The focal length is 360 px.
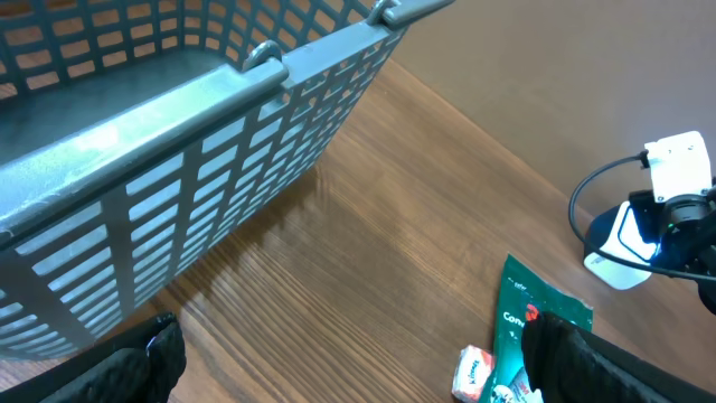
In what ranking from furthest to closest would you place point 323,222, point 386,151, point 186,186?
point 386,151 → point 323,222 → point 186,186

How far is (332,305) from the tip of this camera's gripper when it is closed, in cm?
31.4

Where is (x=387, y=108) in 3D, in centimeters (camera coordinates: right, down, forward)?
(5.0, -16.5, 63.8)

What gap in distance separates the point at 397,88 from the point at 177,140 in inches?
24.46

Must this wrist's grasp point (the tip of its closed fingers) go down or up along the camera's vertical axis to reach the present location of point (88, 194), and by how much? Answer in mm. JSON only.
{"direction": "up", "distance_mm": 36}

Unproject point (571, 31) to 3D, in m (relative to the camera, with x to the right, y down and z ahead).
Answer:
(0.333, -0.267, 0.565)

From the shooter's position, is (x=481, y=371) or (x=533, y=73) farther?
(x=533, y=73)

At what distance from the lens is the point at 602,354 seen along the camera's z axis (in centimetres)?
7.0

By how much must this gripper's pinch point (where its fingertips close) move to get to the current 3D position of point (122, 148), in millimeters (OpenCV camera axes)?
(-63, -48, 2)

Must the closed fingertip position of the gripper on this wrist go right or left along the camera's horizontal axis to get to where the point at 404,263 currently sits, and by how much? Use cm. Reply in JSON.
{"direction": "right", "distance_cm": 5.9}

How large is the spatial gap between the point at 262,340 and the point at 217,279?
0.250 feet

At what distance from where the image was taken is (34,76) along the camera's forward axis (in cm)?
38.2

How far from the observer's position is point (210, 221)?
0.273 metres

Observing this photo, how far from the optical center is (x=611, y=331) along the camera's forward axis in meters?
0.551

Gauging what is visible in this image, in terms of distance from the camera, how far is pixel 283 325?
366mm

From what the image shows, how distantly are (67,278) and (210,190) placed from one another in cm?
8.2

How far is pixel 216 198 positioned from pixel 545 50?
594 millimetres

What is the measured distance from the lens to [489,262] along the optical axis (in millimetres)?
530

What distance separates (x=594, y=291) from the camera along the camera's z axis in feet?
1.932

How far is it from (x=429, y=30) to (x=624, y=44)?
0.311 m

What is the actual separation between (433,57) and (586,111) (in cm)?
28.8

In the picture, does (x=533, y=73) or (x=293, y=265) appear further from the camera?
(x=533, y=73)

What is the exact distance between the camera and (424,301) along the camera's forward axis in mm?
448

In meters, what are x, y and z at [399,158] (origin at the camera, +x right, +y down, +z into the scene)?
(0.065, -0.069, 0.578)

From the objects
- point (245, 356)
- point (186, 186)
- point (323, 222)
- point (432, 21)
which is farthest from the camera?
point (432, 21)

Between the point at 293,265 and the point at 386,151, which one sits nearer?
the point at 293,265

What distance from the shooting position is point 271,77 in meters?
0.132
